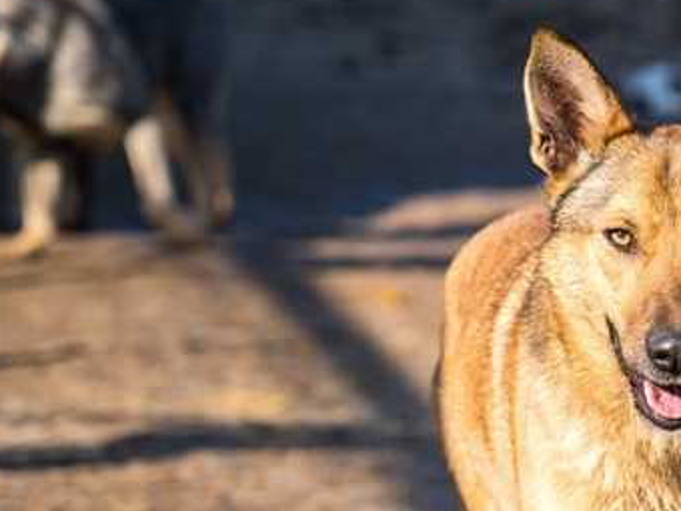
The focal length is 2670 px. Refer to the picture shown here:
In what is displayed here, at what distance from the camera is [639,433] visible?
157 inches

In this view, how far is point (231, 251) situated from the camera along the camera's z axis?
38.9 feet

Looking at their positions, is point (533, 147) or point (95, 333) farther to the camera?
point (95, 333)

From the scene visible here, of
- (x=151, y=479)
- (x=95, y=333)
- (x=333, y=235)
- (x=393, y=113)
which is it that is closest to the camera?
(x=151, y=479)

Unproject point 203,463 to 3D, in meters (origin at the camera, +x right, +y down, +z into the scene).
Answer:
(-0.39, 0.59, 7.67)

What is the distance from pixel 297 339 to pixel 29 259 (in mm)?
2102

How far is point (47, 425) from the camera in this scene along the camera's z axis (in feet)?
26.7

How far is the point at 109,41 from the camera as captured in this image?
11.3 metres

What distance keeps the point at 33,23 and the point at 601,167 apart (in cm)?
720

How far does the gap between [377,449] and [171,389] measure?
1.11 metres

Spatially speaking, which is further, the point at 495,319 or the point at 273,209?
the point at 273,209

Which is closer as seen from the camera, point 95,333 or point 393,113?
point 95,333

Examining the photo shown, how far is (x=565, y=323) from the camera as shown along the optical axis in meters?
4.14

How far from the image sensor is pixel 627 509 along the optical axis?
3947 mm

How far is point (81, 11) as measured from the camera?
11.3 m

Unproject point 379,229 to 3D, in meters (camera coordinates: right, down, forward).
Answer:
(0.19, -0.12, 12.81)

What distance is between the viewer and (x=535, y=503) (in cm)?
406

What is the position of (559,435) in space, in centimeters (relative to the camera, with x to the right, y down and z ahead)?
(33, 27, 405)

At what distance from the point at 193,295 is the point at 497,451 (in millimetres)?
6235

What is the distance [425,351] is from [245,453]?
181 centimetres

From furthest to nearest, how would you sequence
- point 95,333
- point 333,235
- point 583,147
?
point 333,235, point 95,333, point 583,147

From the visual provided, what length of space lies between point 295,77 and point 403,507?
1119 centimetres

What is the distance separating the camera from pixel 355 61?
18709 mm
